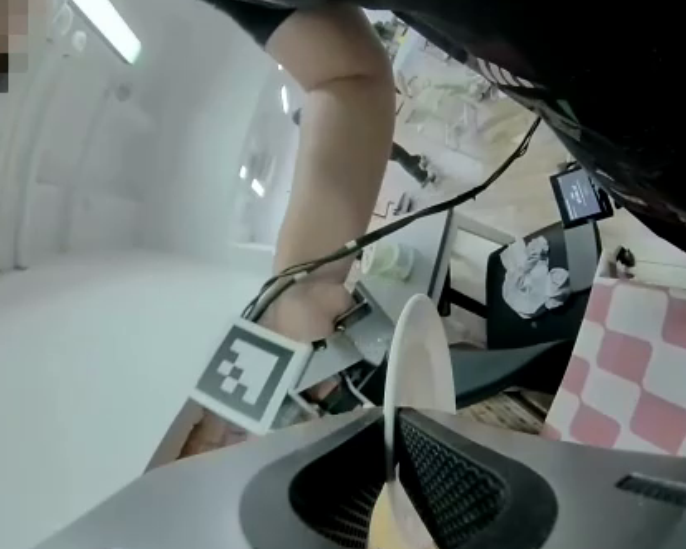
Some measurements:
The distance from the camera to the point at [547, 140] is 119.9 centimeters.
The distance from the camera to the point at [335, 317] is 21.9 centimeters.
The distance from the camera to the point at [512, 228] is 139.3 centimeters.
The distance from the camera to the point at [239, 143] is 250.3 centimeters.
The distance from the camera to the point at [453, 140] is 209.8 centimeters.
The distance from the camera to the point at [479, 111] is 187.3 centimeters.
